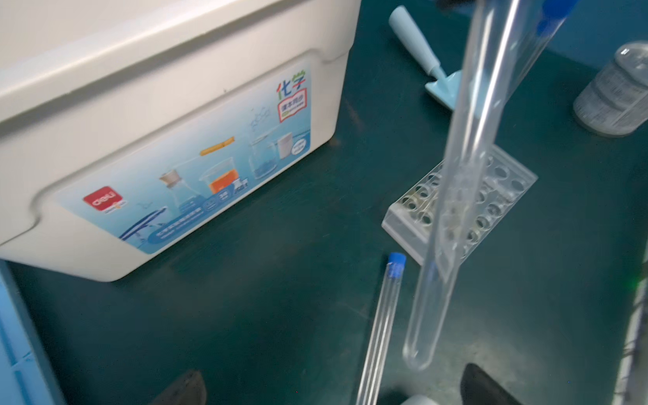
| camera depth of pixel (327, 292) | 227 millimeters |
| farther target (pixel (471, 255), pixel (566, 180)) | pixel (566, 180) |
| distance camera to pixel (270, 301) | 224 millimeters |
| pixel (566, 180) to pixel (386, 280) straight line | 237 millimeters |
